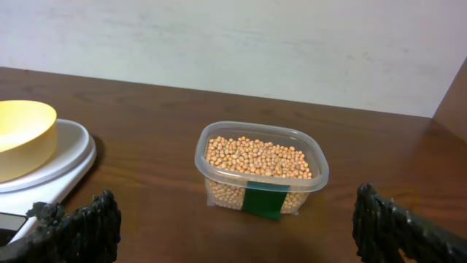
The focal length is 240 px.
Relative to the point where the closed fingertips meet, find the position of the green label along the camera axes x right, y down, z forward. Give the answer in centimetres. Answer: (3.8, 4.7, 17.9)
